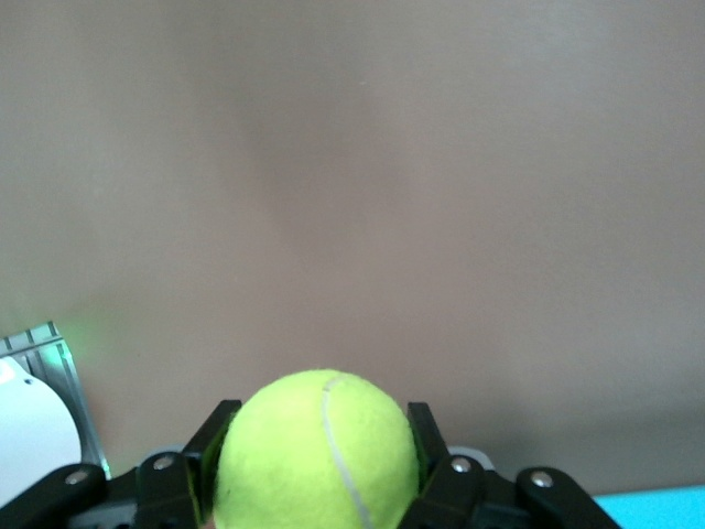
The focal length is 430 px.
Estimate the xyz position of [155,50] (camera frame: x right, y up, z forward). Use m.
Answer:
(-0.163, 0.176, 0.344)

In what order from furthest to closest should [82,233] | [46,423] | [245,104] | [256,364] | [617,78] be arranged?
[46,423], [82,233], [256,364], [245,104], [617,78]

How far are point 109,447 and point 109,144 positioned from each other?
29.9cm

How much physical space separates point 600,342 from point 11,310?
54.6 cm

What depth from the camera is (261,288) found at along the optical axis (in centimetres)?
34.7

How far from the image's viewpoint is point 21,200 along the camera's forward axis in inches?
16.36

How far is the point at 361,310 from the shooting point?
0.323m

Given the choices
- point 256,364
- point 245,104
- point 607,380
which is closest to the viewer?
point 607,380

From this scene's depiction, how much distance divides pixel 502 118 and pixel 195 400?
1.124 feet

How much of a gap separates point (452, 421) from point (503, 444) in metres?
0.039

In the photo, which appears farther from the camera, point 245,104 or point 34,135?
point 34,135

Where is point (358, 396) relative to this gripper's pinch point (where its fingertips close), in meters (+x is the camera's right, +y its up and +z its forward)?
(0.012, 0.020, -0.034)

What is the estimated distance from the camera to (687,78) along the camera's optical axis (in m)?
0.241

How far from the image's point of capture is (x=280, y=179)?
12.90 inches

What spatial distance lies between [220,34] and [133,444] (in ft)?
1.260

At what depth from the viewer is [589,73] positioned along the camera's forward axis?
25.5 centimetres

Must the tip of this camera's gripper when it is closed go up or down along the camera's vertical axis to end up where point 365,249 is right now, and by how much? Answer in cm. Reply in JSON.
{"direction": "up", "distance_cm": 7.2}

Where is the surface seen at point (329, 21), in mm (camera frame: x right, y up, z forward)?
(-18, 172, 298)

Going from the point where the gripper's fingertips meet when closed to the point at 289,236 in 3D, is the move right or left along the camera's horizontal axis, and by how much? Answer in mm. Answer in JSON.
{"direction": "left", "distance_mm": 41}

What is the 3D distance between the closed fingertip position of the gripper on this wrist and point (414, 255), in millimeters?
165

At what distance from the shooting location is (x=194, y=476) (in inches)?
4.65

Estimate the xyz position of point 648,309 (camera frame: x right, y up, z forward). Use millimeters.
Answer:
(183, -27, 263)

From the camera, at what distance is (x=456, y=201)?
290 mm

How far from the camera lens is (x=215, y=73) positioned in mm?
331

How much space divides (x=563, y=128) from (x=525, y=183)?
0.129 feet

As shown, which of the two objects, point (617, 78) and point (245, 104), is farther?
point (245, 104)

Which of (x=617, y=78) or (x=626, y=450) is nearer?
(x=617, y=78)
